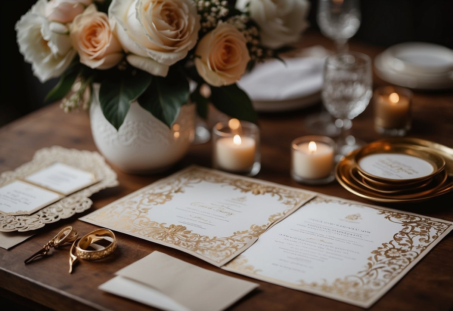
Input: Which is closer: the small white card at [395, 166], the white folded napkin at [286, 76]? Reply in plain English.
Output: the small white card
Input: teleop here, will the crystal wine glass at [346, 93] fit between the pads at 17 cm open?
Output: Yes.
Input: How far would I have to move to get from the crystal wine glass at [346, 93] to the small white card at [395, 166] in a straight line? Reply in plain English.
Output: I get 14.1 cm.
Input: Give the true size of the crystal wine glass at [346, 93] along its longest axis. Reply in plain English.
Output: Approximately 13.9 cm.
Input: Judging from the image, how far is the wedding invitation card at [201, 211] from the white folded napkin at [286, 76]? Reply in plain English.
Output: Around 38.6 cm, point to point.
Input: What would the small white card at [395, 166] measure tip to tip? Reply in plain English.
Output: around 9.2 cm
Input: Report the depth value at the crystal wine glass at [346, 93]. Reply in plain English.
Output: The crystal wine glass at [346, 93] sits about 97.8 cm away.
